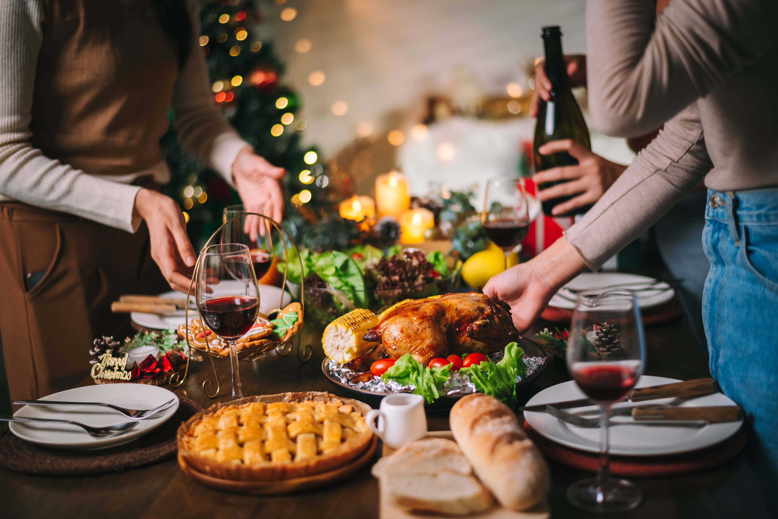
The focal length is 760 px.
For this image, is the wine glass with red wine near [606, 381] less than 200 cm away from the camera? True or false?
True
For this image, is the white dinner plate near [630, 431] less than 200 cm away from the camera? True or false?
True
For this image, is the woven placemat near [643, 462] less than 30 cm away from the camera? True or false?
False
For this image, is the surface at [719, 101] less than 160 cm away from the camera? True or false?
True
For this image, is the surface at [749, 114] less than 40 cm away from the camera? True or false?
False
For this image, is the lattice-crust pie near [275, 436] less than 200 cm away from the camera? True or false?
True
